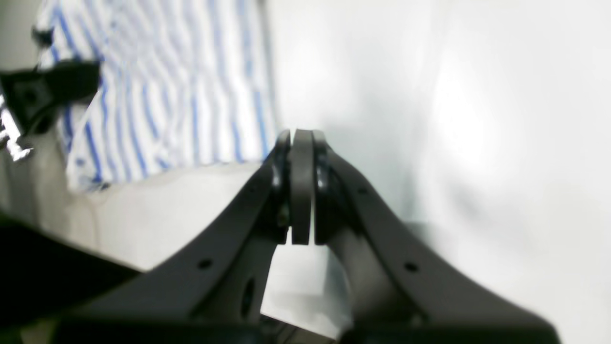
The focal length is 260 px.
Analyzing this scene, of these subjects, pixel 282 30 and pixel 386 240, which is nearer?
pixel 386 240

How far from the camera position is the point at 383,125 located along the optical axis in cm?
17.9

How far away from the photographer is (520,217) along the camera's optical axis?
153mm

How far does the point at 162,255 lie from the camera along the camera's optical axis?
0.872ft

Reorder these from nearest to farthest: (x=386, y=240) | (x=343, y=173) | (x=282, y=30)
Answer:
(x=386, y=240) → (x=343, y=173) → (x=282, y=30)

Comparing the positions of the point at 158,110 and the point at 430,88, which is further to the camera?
the point at 158,110

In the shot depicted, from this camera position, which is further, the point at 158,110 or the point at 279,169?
the point at 158,110

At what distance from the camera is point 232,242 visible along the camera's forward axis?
0.065 metres

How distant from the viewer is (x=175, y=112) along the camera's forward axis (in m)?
0.245

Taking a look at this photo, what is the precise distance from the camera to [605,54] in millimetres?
134

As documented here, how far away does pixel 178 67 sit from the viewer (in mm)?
241

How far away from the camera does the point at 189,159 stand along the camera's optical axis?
0.791 ft

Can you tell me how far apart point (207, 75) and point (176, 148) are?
0.074 meters

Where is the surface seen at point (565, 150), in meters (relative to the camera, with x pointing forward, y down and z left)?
(0.143, -0.012, -0.144)

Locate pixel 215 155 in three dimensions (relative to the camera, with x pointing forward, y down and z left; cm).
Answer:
(23.0, -1.5, 8.0)

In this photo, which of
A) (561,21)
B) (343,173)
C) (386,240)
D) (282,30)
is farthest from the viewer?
(282,30)

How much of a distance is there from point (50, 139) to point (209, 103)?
0.268m

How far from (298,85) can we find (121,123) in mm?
201

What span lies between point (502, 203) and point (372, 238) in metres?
0.136

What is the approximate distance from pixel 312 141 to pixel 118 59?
0.279 m

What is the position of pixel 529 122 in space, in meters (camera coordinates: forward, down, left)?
(0.149, -0.029, -0.128)

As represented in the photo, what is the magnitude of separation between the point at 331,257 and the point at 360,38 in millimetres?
158

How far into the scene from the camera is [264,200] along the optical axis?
0.264 feet
